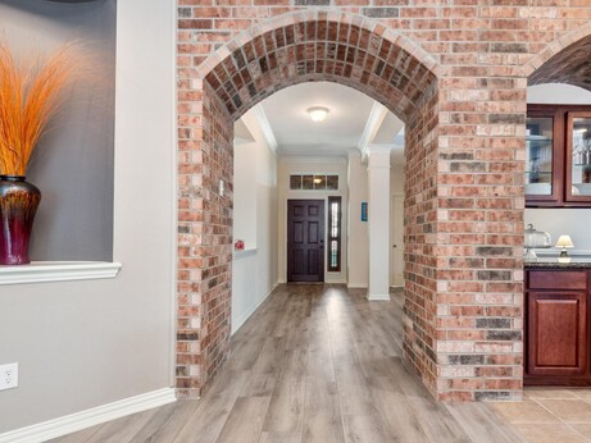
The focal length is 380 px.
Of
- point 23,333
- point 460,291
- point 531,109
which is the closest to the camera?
point 23,333

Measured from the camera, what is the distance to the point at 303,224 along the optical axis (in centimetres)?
842

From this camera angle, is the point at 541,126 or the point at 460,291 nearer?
the point at 460,291

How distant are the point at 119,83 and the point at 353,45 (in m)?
1.42

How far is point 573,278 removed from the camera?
235 centimetres

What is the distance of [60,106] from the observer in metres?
2.25

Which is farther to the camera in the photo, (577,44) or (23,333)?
(577,44)

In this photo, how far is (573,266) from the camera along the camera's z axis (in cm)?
234

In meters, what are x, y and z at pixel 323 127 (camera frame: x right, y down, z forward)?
(0.45, -1.42, 5.91)

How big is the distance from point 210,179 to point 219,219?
0.34 metres

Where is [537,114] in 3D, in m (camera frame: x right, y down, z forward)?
(1.71, -0.75, 2.64)

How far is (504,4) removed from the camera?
226cm

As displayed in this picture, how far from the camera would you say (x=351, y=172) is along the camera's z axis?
7.49 meters

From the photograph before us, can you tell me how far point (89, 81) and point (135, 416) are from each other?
74.1 inches

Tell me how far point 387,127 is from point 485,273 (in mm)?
3342

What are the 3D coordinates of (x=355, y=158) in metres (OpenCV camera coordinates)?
(1.20, -1.23, 7.53)

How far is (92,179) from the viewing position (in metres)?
2.26

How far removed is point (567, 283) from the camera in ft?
7.72

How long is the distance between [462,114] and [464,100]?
9 centimetres

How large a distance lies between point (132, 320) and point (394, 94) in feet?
7.54

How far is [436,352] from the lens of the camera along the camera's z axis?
222cm

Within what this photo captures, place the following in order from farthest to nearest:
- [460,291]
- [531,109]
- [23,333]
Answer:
[531,109] → [460,291] → [23,333]
